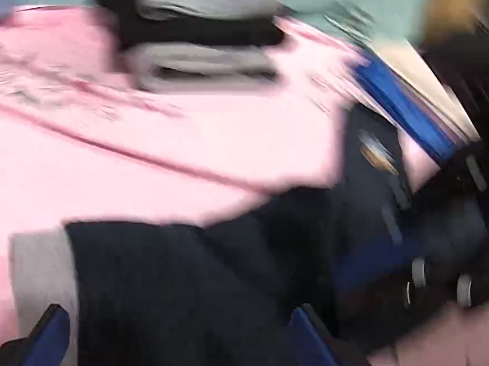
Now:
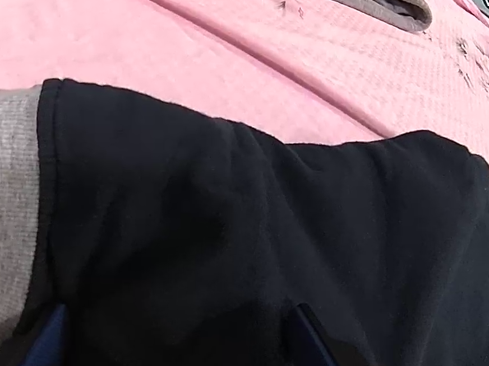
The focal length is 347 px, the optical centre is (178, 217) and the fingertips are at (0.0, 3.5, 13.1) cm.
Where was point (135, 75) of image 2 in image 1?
[89, 202]
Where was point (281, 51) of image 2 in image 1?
[181, 156]
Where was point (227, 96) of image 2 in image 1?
[156, 201]
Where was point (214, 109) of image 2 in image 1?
[150, 212]
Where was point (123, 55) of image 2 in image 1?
[75, 187]
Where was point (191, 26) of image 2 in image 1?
[112, 155]
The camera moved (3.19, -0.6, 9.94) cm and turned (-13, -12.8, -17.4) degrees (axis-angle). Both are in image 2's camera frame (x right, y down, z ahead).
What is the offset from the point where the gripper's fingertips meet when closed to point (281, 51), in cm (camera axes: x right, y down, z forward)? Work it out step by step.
In image 1: (181, 156)
Lens distortion: too large to triangulate
Depth by eye ≈ 21.7 cm
Right of the camera ≈ 7.3 cm
Down from the camera ≈ -11.8 cm
From the fingertips = (right, down, depth) − fingertips = (7.3, -11.8, 21.7) − (0.0, 3.5, 13.1) = (7.3, -15.3, 8.6) cm
Between the fingers? no
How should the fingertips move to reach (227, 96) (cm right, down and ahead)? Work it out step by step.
In image 1: (156, 201)
Lens distortion: too large to triangulate
Depth by eye ≈ 19.0 cm
Right of the camera ≈ 2.9 cm
Down from the camera ≈ -7.0 cm
From the fingertips = (right, down, depth) − fingertips = (2.9, -7.0, 19.0) − (0.0, 3.5, 13.1) = (2.9, -10.5, 5.9) cm
Between the fingers? no
